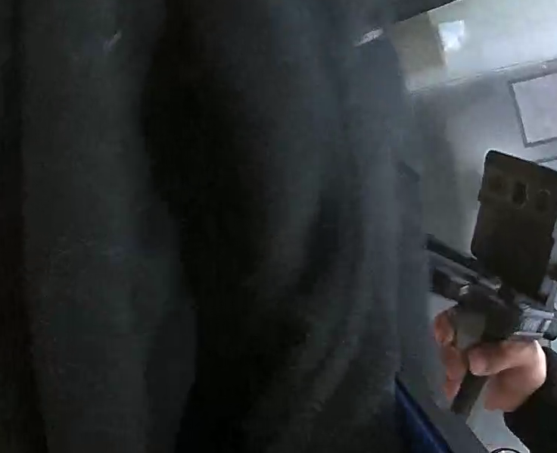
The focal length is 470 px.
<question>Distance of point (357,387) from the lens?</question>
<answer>4in</answer>
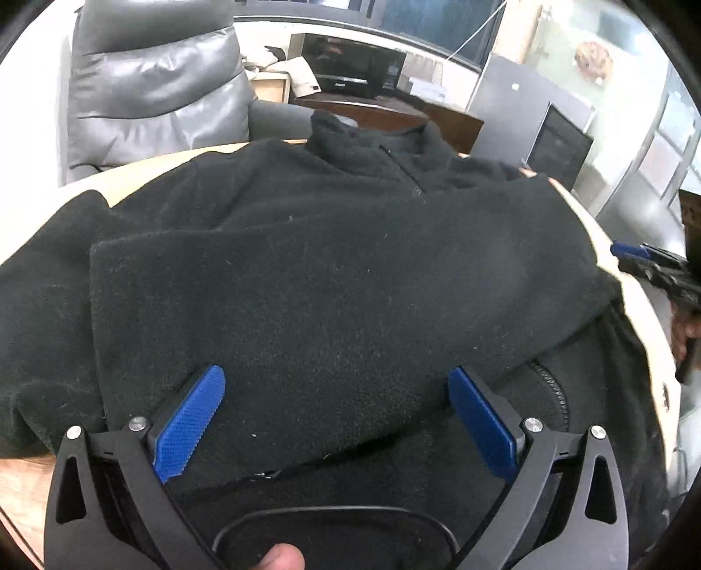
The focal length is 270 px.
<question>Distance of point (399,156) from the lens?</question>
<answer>10in</answer>
